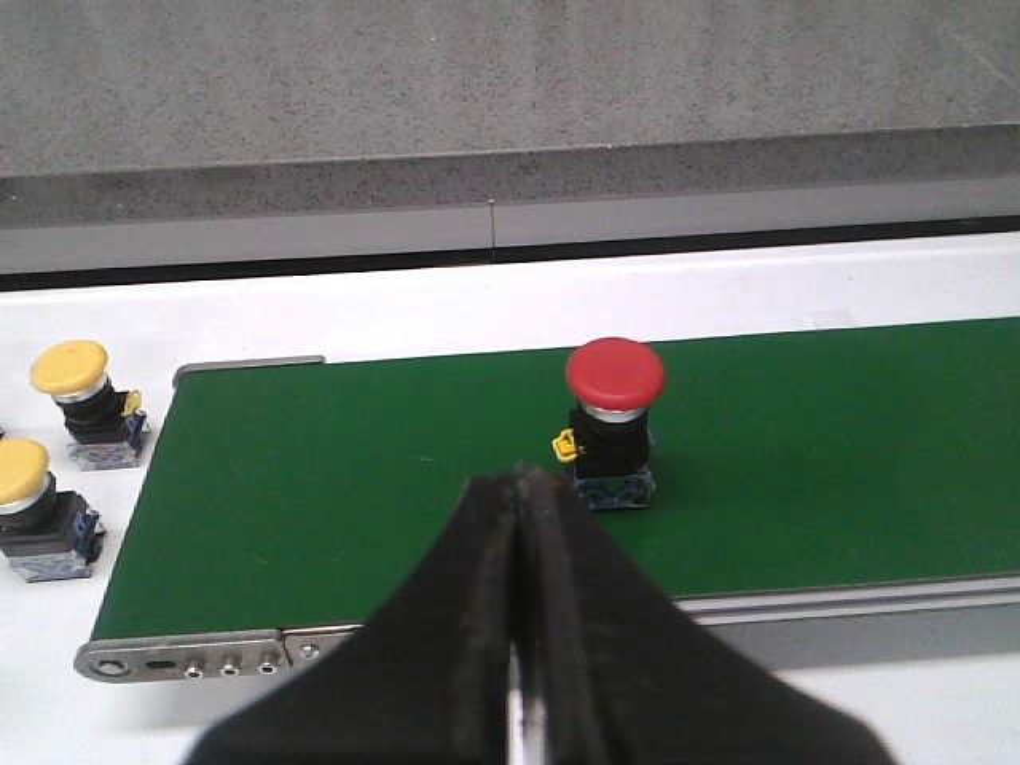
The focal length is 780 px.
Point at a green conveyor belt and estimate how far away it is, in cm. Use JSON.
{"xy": [834, 458], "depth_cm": 36.2}
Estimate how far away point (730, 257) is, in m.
0.582
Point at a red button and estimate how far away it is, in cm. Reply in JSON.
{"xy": [614, 373], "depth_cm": 30.8}
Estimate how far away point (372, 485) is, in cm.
35.9
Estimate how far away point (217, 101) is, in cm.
57.9
